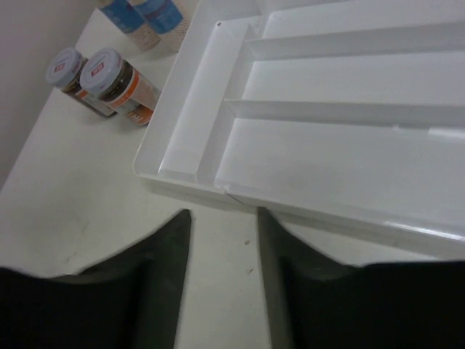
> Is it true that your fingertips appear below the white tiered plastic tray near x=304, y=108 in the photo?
yes
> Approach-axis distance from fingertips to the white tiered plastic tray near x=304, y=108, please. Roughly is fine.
about 153mm
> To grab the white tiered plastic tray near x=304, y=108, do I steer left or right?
right
